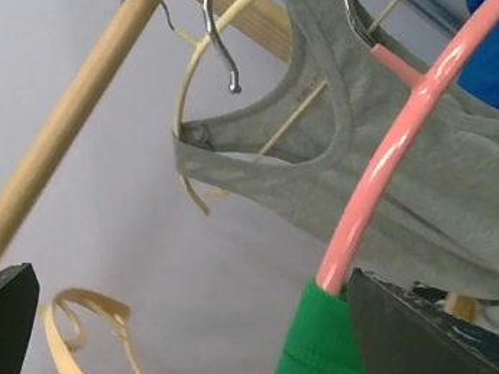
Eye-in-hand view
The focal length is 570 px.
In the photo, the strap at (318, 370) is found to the right of the gripper.
